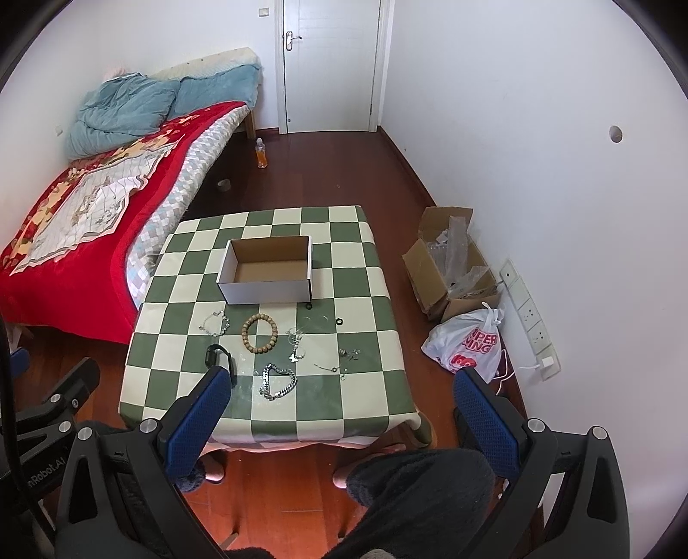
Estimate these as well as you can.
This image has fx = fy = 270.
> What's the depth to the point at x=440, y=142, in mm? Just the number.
1220
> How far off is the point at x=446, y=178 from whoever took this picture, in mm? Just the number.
1236
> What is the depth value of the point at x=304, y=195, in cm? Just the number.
153.9
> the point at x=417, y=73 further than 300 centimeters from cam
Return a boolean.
false
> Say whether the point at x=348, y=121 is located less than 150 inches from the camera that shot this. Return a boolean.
true
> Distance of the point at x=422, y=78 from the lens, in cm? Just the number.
120.3
